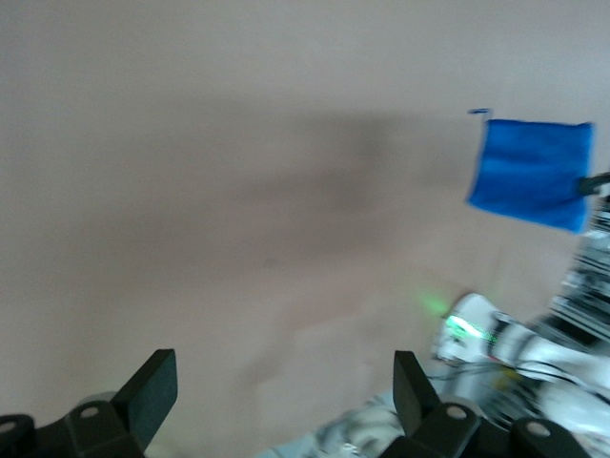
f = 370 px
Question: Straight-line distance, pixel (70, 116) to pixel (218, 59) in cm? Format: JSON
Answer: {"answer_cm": 19.9}

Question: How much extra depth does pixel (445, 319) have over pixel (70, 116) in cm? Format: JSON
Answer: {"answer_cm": 64.8}

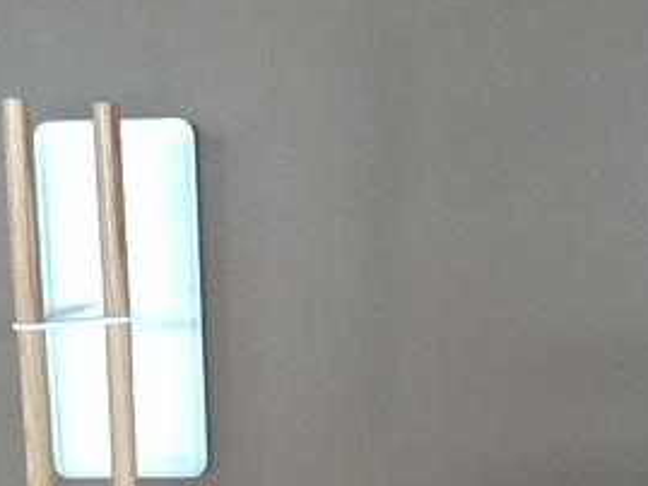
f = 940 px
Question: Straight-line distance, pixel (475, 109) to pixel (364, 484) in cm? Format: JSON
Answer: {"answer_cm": 26.2}

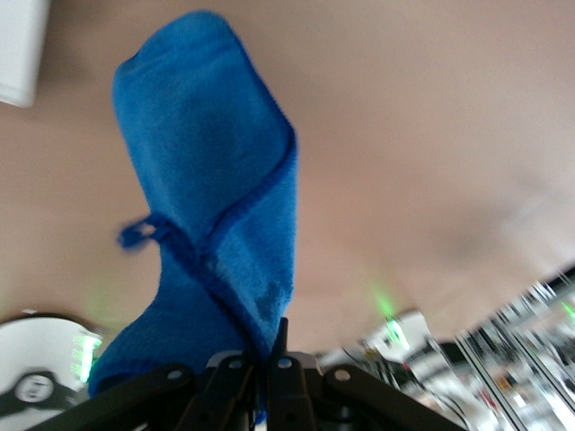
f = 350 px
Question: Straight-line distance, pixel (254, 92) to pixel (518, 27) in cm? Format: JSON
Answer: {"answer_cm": 46.0}

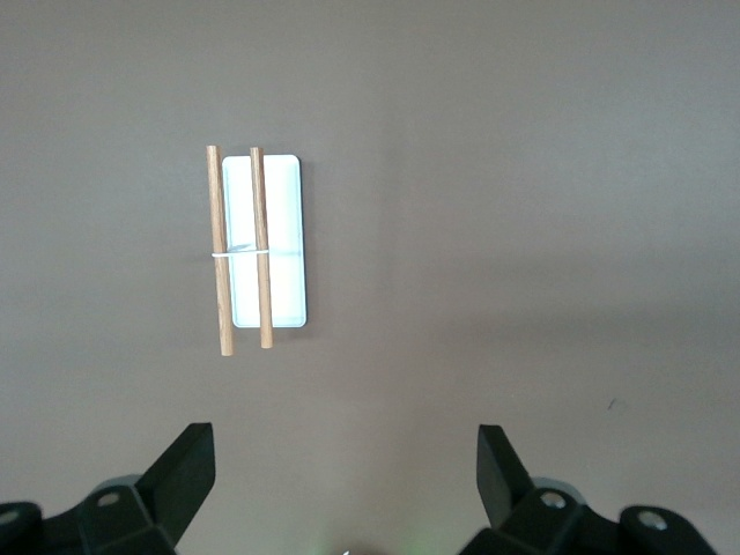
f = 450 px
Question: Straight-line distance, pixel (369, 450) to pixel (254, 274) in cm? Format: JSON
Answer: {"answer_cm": 31.4}

